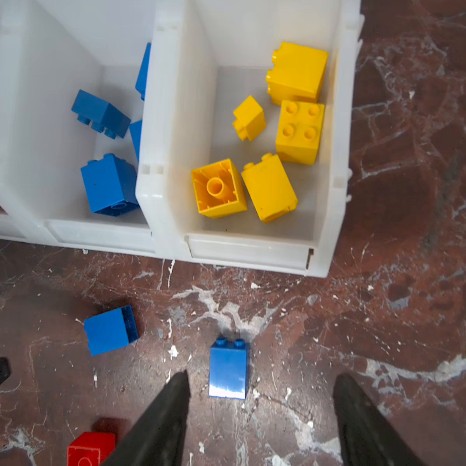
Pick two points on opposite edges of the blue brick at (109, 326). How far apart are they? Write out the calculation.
Actual size ~ 3.2 cm
Edges: (105, 312), (117, 348)
Apparent size = sqrt((117 - 105)**2 + (348 - 312)**2) = 38 px
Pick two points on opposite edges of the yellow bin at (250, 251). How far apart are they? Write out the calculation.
Actual size ~ 13.0 cm
Edges: (142, 129), (349, 138)
Apparent size = sqrt((349 - 142)**2 + (138 - 129)**2) = 207 px
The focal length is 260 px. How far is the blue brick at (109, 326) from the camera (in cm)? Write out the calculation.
Distance = focal length * actual size / apparent size = 260 * 3.2 / 38 = 21.9 cm
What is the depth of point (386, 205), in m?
0.223
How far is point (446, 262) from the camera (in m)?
0.215
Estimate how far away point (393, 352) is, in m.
0.216
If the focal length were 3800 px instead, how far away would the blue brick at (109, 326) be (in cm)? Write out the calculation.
Distance = focal length * actual size / apparent size = 3800 * 3.2 / 38 = 320.0 cm
